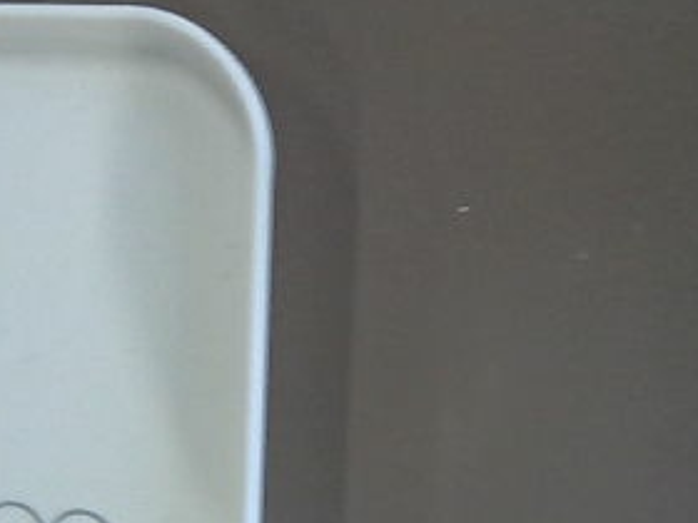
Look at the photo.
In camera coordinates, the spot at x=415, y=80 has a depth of 255 millimetres.
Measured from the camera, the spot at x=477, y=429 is 257 millimetres away.
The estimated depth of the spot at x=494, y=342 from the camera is 254 millimetres.
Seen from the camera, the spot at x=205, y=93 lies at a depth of 269 millimetres.
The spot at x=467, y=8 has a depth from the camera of 251 millimetres.
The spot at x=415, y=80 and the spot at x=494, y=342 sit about 61 millimetres from each other.
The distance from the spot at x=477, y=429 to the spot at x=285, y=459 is 46 millimetres.
